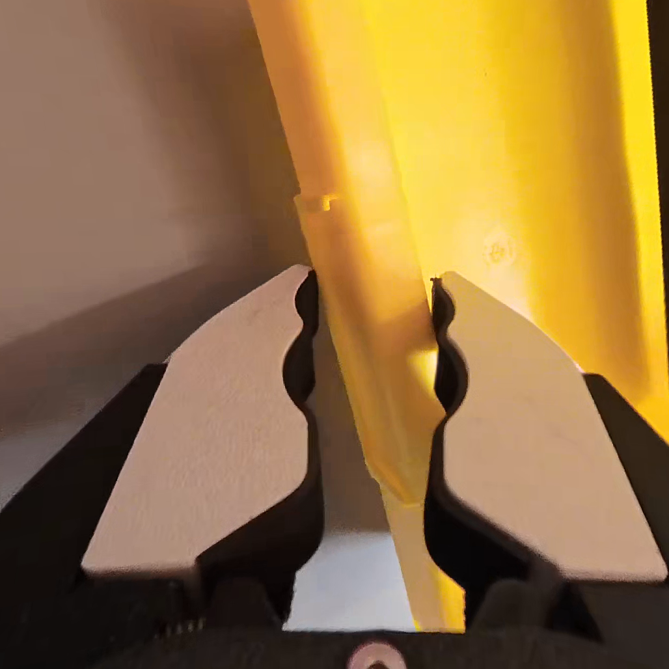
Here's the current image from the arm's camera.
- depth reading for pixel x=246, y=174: 6 in
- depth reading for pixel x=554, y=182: 7 in
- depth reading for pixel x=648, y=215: 8 in
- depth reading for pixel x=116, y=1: 5 in
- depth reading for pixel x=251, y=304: 4 in
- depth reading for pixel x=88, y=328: 6 in
